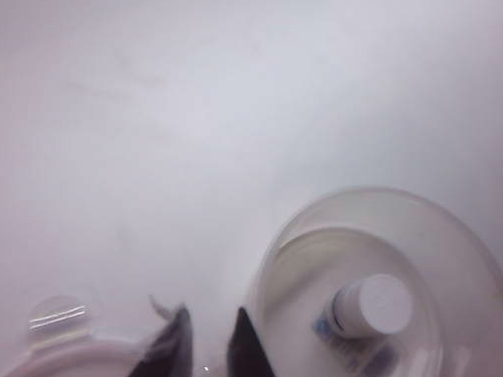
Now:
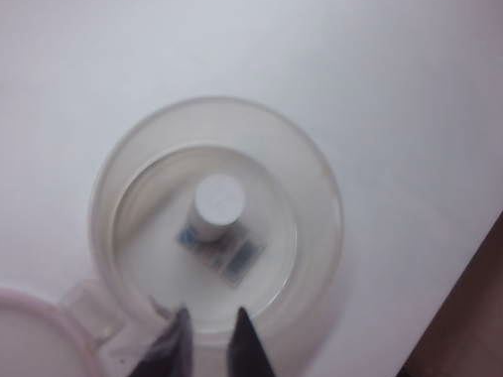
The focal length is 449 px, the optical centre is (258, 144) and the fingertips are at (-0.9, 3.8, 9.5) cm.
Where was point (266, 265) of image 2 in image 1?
[403, 376]
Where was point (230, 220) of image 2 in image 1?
[392, 330]
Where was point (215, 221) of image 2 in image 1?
[378, 328]
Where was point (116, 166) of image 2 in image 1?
[283, 236]
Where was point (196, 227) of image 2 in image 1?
[345, 323]
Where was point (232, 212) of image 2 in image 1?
[396, 322]
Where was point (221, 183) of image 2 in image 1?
[388, 285]
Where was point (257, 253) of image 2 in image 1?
[396, 362]
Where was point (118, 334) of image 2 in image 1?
out of view
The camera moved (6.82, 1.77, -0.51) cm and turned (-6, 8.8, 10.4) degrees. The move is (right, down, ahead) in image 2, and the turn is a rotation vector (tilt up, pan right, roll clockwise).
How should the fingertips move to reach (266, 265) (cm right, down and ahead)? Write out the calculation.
Same point in image 1: (403, 376)
Lens distortion: small
With the camera's turn undone = (403, 376) rotated by (6, -8.8, -10.4) degrees = (357, 290)
Parallax in x = 357 - 266 = 91 px
Pixels from centre = 357 - 258 = 99 px
Depth = (focal length * move right - pixels from centre * move ahead) / parallax = (449 * 6.82 - 99 * (-0.51)) / 91 = (3062.18 - (-50.49)) / 91 = 3112.67 / 91 = 34.2 cm
Right of the camera = (x - centre x) * depth / focal length = (266 - 258) * 34.2 / 449 = 0.6 cm
Down from the camera = (y - centre y) * depth / focal length = (265 - 144) * 34.2 / 449 = 9.2 cm
From the fingertips = (right, down, depth) - fingertips = (0.6, 9.2, 34.2) - (-0.9, 3.8, 9.5) = (1.5, 5.4, 24.7) cm
Between the fingers? no
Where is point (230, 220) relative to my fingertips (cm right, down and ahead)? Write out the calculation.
Same point in image 1: (392, 330)
Lens distortion: small
With the camera's turn undone = (392, 330) rotated by (6, -8.8, -10.4) degrees = (342, 253)
Parallax in x = 342 - 230 = 112 px
Pixels from centre = 342 - 258 = 84 px
Depth = (focal length * move right - pixels from centre * move ahead) / parallax = (449 * 6.82 - 84 * (-0.51)) / 112 = (3062.18 - (-42.84)) / 112 = 3105.02 / 112 = 27.7 cm
Right of the camera = (x - centre x) * depth / focal length = (230 - 258) * 27.7 / 449 = -1.7 cm
Down from the camera = (y - centre y) * depth / focal length = (220 - 144) * 27.7 / 449 = 4.7 cm
From the fingertips = (right, down, depth) - fingertips = (-1.7, 4.7, 27.7) - (-0.9, 3.8, 9.5) = (-0.8, 0.9, 18.2) cm
Between the fingers? no
